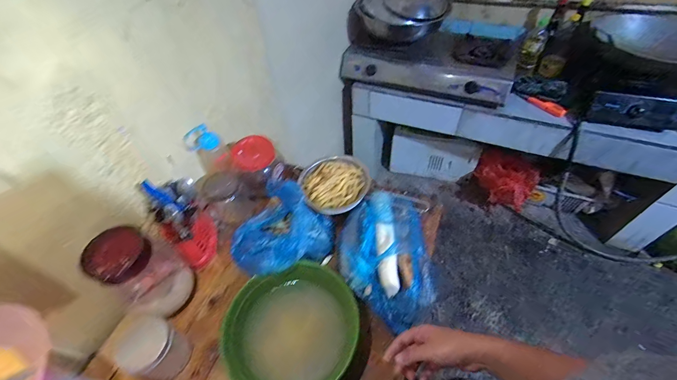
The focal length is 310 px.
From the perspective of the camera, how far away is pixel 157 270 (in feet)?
2.058

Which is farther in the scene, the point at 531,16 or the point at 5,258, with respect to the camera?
the point at 531,16

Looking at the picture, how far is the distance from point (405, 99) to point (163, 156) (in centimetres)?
107.8

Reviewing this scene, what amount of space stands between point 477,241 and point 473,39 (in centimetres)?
98.4

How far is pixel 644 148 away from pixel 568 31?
545 mm

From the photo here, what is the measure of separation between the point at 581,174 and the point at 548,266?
1.576 feet

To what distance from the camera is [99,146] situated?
0.562 metres

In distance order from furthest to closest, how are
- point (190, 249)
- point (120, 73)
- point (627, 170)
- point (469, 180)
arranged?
point (469, 180), point (627, 170), point (190, 249), point (120, 73)

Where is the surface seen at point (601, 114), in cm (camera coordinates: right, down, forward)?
(103.3, -29.8, 123.1)

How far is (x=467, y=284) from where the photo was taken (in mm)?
1464

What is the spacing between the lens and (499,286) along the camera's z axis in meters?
1.482

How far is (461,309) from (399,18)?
50.98 inches

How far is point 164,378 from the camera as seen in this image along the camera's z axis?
23.39 inches

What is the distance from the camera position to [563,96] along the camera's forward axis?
50.43 inches

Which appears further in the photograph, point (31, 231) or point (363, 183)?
point (363, 183)

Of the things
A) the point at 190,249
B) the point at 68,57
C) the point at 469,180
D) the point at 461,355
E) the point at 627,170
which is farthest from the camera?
the point at 469,180

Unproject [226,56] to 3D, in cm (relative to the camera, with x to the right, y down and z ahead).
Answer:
(-28.2, -33.8, 79.6)

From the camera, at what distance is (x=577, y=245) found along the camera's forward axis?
162.3 cm

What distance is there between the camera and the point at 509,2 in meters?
1.494

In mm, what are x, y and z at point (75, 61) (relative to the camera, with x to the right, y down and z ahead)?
(-411, -200, 491)

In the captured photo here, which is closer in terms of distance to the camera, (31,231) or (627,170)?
(31,231)

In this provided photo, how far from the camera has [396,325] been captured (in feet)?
2.014

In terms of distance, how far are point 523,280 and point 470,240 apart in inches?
12.00
